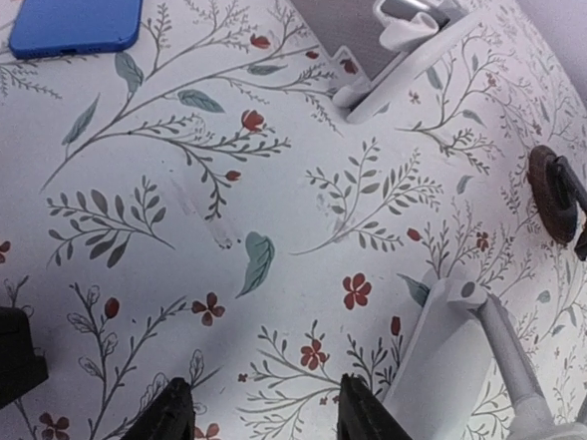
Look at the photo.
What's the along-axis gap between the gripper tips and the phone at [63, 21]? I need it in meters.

The phone at [63, 21]: 0.101 m.

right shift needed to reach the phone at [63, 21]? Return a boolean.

false

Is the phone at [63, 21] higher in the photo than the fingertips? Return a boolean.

True.

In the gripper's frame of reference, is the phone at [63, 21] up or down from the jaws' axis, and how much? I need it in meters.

You'd move 0.123 m up.

